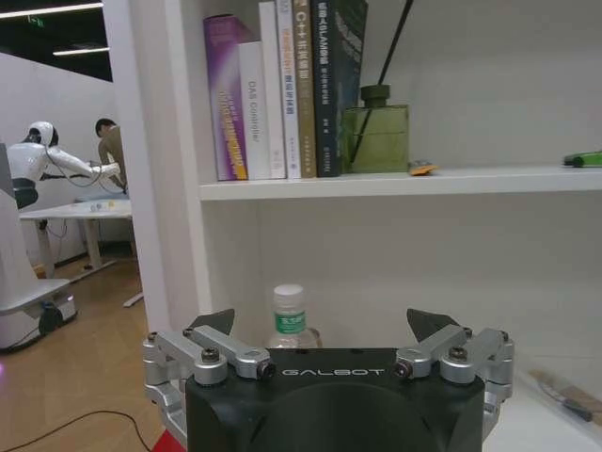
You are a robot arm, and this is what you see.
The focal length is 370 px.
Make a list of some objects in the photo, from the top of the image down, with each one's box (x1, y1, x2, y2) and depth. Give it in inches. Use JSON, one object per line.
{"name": "white book", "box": [276, 0, 301, 179], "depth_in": 17.2}
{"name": "brown book", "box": [293, 0, 317, 178], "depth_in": 17.2}
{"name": "black book", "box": [311, 0, 368, 177], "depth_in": 18.5}
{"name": "white book", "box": [260, 2, 286, 179], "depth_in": 18.8}
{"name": "purple book", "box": [204, 15, 250, 181], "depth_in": 18.0}
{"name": "white book", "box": [238, 42, 272, 180], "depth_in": 18.0}
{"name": "green glass diffuser bottle", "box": [341, 85, 409, 173], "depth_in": 19.9}
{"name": "white table", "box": [20, 200, 143, 307], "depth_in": 113.9}
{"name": "clear plastic bottle", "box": [268, 284, 319, 348], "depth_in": 19.0}
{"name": "white table", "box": [483, 376, 602, 452], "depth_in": 19.9}

